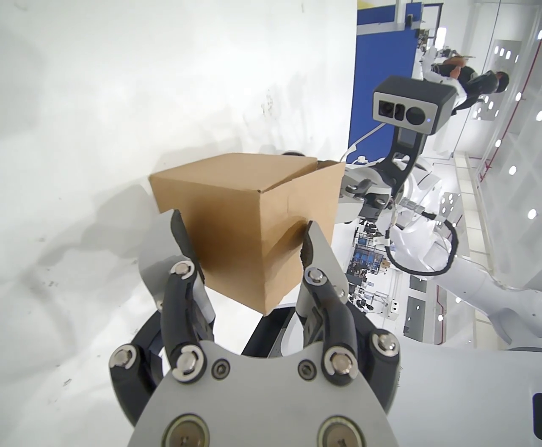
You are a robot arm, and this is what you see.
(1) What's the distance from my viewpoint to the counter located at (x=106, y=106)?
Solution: About 0.093 meters.
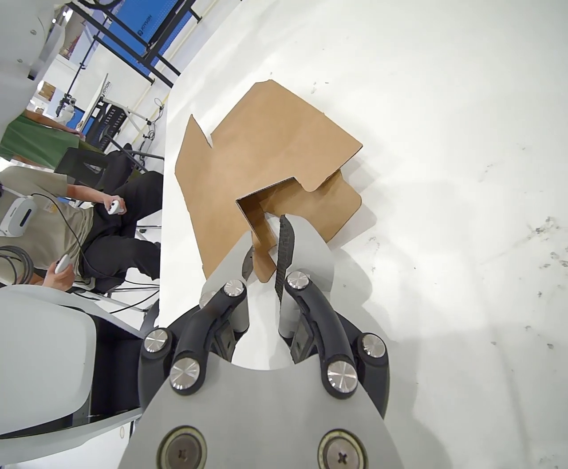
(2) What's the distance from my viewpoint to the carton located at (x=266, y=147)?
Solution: About 0.149 meters.
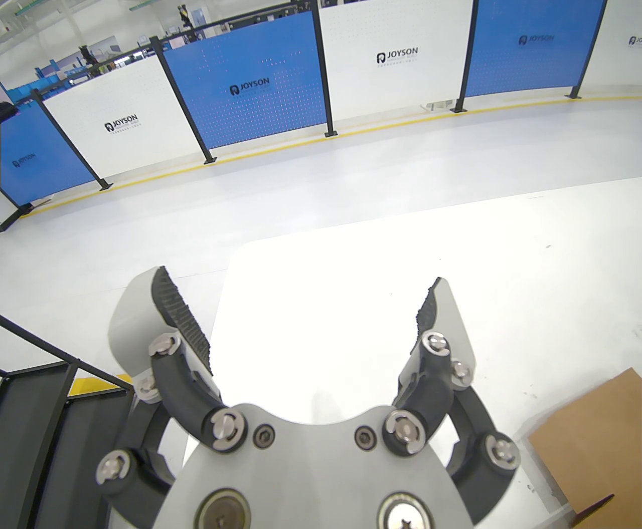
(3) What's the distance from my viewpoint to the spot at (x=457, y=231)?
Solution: About 0.425 meters.
